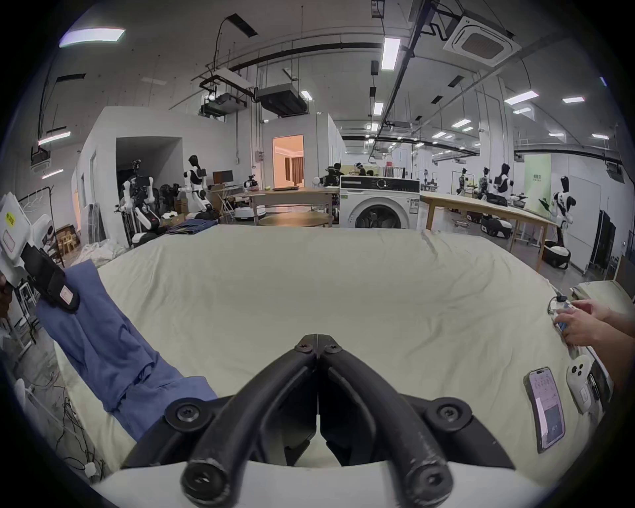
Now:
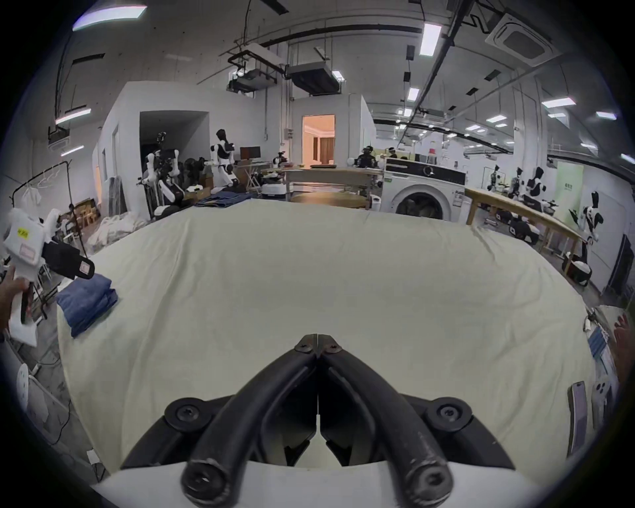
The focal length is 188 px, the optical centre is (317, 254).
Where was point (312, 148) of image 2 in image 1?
[284, 169]
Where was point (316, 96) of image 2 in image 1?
[285, 117]
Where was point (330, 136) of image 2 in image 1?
[300, 156]
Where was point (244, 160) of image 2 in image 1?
[217, 184]
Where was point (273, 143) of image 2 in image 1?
[244, 166]
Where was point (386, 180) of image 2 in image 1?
[342, 196]
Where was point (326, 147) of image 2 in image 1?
[297, 166]
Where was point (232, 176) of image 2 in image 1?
[206, 202]
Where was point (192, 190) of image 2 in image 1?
[167, 217]
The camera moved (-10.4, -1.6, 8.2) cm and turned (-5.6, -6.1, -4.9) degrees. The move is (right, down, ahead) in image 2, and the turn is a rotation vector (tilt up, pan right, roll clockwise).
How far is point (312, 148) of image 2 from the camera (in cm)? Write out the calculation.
Match in image 1: (284, 169)
Lens distortion: too large to triangulate
Depth ≈ 628.9 cm
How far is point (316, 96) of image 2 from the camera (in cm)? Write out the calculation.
Match in image 1: (285, 117)
Lens distortion: too large to triangulate
Depth ≈ 479.3 cm
